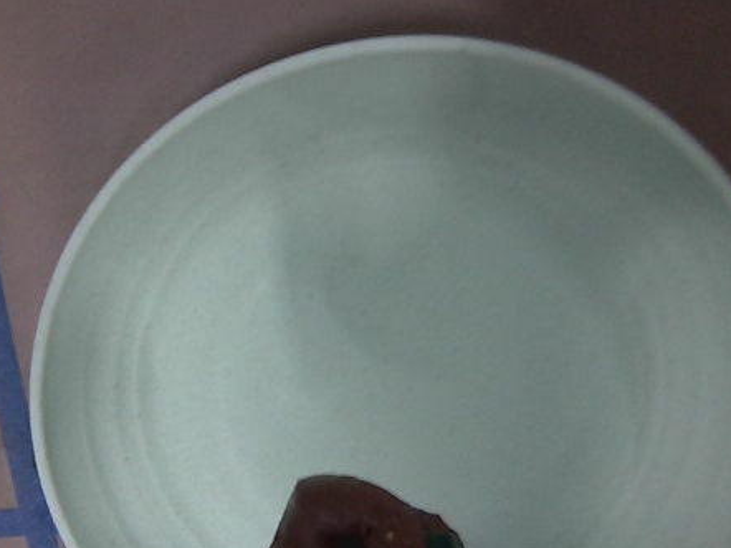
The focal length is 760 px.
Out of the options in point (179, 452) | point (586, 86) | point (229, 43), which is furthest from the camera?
point (179, 452)

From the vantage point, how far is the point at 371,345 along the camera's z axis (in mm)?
218

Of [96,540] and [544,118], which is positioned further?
[96,540]

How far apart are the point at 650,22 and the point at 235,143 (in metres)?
0.11

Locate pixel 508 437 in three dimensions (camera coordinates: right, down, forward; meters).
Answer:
(0.042, 0.048, 0.225)

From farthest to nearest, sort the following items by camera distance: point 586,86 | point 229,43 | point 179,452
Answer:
1. point 179,452
2. point 229,43
3. point 586,86

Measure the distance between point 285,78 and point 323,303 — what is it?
0.07 m

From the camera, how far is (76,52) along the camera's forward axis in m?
0.20

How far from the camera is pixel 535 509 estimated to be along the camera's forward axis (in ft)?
0.76

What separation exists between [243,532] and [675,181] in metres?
0.16

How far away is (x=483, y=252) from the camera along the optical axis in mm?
211

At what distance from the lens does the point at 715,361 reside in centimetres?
20.9

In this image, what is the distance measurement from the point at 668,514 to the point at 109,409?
0.16m

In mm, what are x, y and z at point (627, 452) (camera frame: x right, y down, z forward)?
(76, 52, 224)

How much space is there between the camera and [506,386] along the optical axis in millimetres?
221

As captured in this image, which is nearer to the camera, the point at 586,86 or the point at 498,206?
the point at 586,86

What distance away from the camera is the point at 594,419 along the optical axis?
223 millimetres

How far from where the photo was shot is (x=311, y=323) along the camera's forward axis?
21.6cm

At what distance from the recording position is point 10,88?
0.666 feet

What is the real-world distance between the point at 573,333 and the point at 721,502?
6.3 centimetres

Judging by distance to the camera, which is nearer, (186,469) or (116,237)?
(116,237)

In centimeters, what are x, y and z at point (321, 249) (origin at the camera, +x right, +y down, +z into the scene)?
(-1.2, -0.7, 21.0)

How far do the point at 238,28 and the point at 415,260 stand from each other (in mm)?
77
